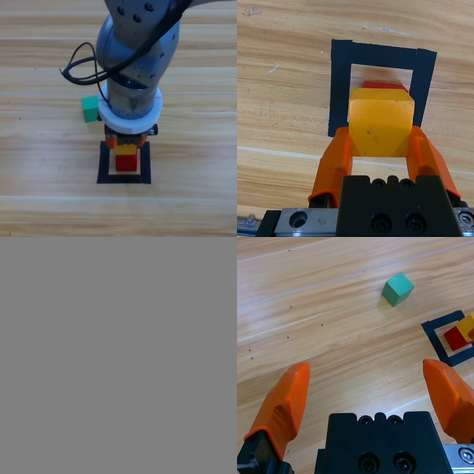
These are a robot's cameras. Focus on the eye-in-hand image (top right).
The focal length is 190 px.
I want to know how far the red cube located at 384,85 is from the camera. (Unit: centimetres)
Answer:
It's 19.7 centimetres away.
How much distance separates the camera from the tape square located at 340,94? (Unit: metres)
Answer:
0.207 metres, roughly.
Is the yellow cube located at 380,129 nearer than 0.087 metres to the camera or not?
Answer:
No
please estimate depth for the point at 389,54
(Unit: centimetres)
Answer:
Maybe 18.8 centimetres.
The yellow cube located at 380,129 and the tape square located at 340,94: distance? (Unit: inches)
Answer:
Looks like 3.7 inches.
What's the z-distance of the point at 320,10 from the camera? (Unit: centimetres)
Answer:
Roughly 18.3 centimetres.
